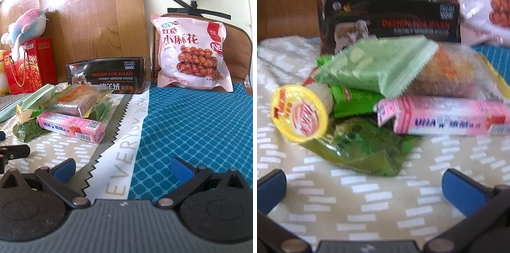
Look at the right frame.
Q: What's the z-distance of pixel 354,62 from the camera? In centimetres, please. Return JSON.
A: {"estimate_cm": 17.8}
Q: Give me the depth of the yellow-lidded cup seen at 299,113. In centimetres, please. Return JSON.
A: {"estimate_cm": 17.1}
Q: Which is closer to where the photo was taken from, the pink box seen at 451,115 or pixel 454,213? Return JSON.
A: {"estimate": "pixel 454,213"}
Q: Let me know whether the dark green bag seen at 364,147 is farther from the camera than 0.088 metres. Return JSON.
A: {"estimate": true}
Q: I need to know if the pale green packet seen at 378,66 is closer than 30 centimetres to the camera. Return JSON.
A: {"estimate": true}
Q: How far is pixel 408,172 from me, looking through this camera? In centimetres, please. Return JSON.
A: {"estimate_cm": 16.5}
